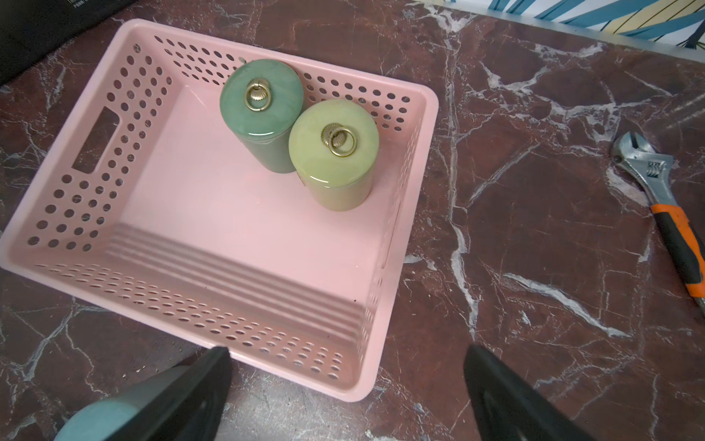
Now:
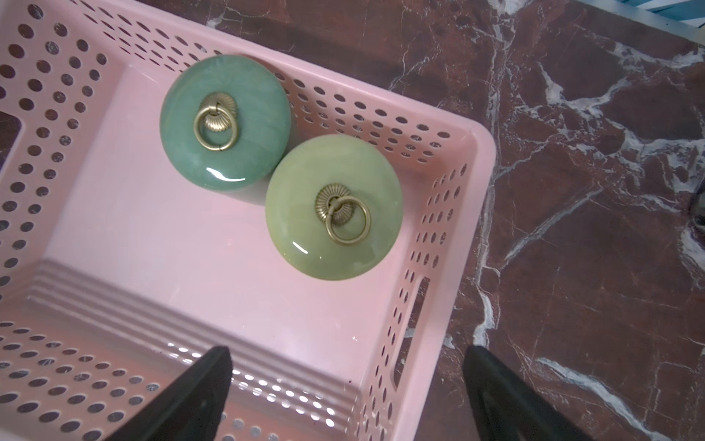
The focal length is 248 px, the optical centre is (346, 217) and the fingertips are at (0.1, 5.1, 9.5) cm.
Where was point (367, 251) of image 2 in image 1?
[356, 162]
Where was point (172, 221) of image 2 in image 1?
[215, 189]
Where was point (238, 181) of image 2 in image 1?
[270, 133]
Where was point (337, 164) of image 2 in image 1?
[334, 112]
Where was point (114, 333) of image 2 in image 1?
[169, 274]
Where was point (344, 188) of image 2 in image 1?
[339, 125]
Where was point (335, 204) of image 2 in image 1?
[333, 132]
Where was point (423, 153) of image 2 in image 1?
[396, 121]
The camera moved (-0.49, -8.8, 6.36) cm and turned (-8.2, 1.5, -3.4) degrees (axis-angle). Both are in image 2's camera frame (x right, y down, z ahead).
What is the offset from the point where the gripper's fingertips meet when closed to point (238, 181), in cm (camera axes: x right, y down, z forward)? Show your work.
In image 1: (270, 133)
Lens distortion: small
Without the rotation = (270, 133) rotated by (8.2, -1.5, 3.4) degrees = (264, 85)
Parallax in y = 85 - 181 = -96 px
Pixels from centre = 85 - 217 = -132 px
Depth = (focal length * move down - pixels from centre * move ahead) / parallax = (248 * (-8.8) - (-132) * 6.36) / (-96) = (-2182.4 - (-839.52)) / (-96) = -1342.88 / (-96) = 14.0 cm
Right of the camera = (x - centre x) * depth / focal length = (238 - 346) * 14.0 / 248 = -6.1 cm
Down from the camera = (y - centre y) * depth / focal length = (181 - 217) * 14.0 / 248 = -2.0 cm
From the fingertips = (right, down, depth) - fingertips = (-6.1, -2.0, 14.0) - (0.1, 5.1, 9.5) = (-6.2, -7.1, 4.5) cm
If I closed now, would that point be between the fingertips? no
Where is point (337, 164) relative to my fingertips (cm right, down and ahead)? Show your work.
In image 1: (334, 112)
Lens distortion: small, but non-square pixels can throw off triangulation
Estimated depth: about 13.8 cm
Right of the camera: about -0.5 cm
Down from the camera: about -2.7 cm
From the fingertips = (right, down, depth) - fingertips = (-0.5, -2.7, 13.8) - (0.1, 5.1, 9.5) = (-0.6, -7.8, 4.3) cm
If I closed now, would that point be between the fingertips? no
